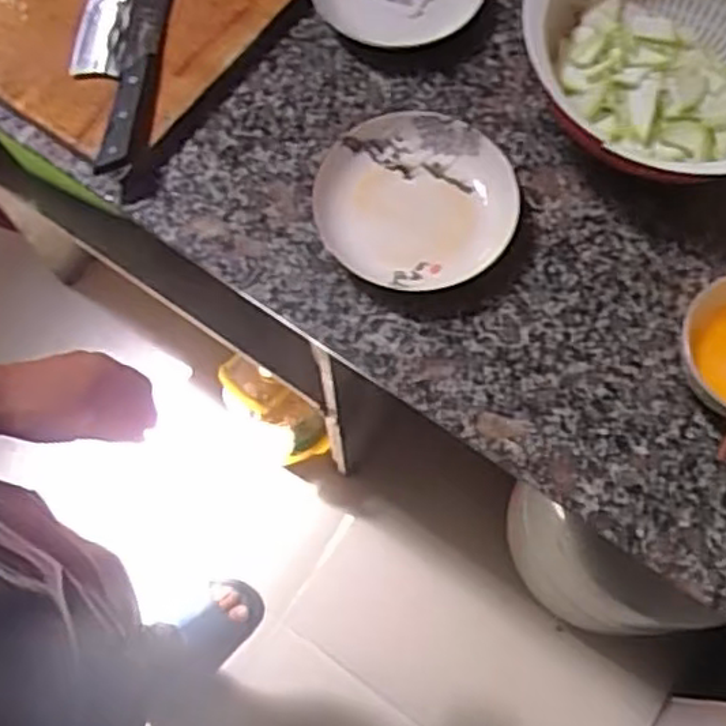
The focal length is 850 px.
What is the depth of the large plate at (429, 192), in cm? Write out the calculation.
Endpoints: (311, 203), (521, 203)
True size ≈ 19.2 cm
Apparent size = 521 − 311 = 210 px
Depth = focal length × true size ÷ apparent size = 850 × 19.2 ÷ 210 = 77.7 cm
